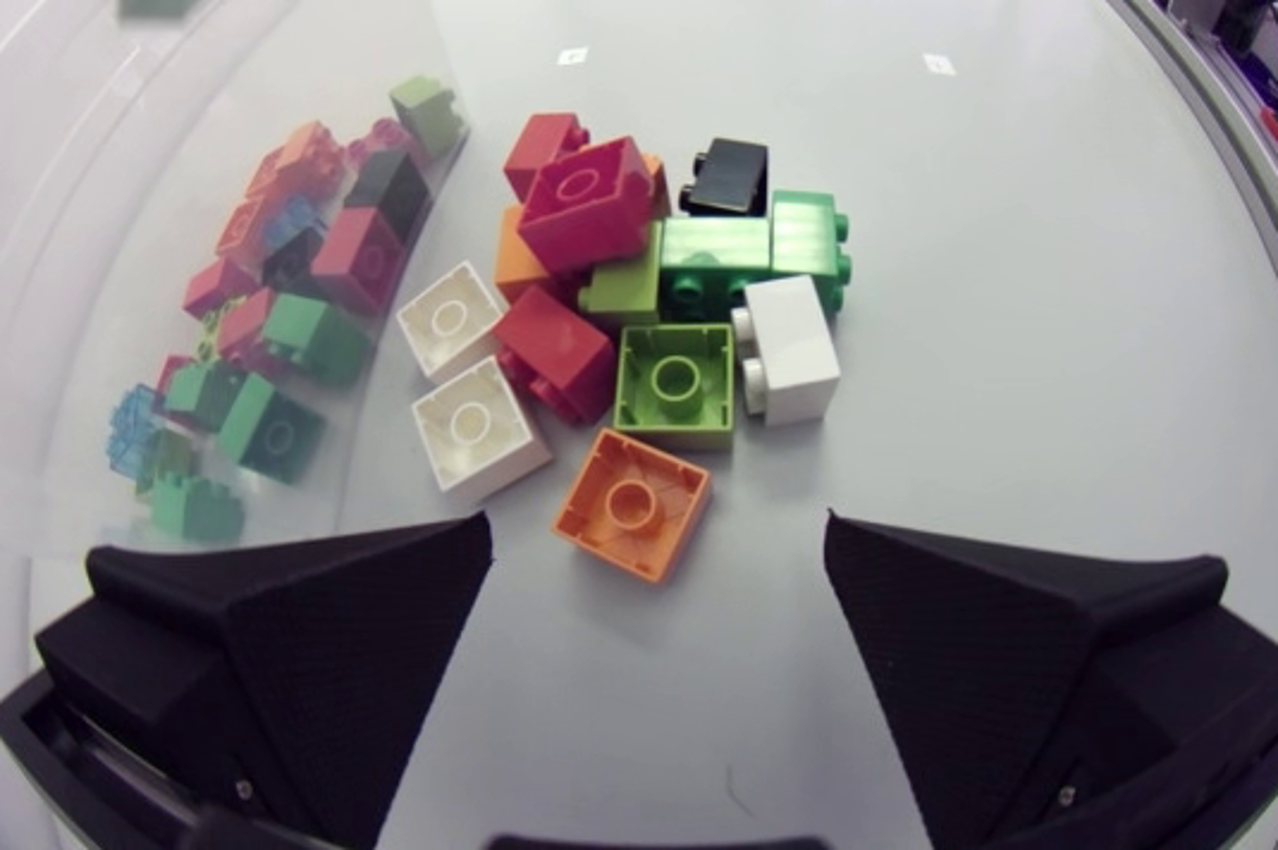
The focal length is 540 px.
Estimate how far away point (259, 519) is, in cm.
12.9
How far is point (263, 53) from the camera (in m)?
0.10
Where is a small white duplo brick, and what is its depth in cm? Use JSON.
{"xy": [483, 445], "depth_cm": 15.0}
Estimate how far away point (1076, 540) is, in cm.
13.0
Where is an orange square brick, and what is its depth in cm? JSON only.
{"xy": [639, 493], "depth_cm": 14.0}
